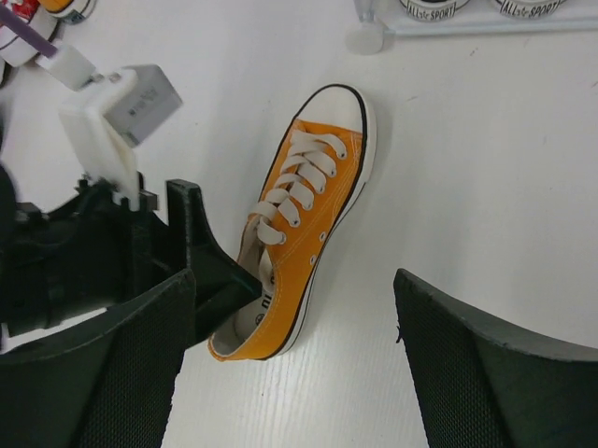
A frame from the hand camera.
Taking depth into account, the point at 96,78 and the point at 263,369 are 26 cm apart.
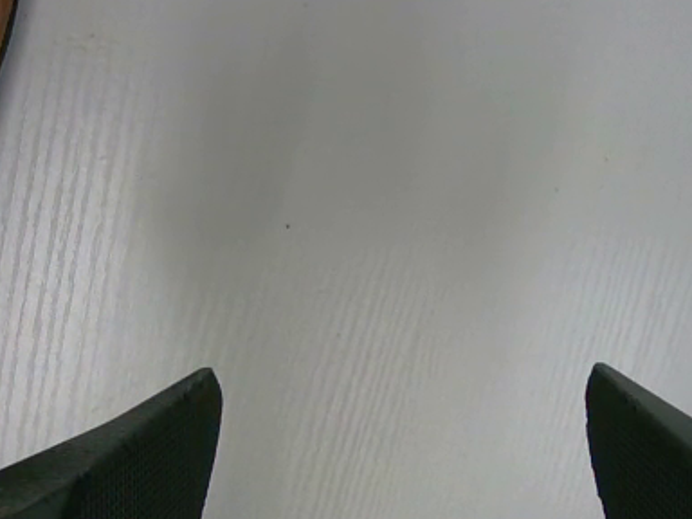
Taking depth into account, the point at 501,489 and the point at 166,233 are 18 cm apart.
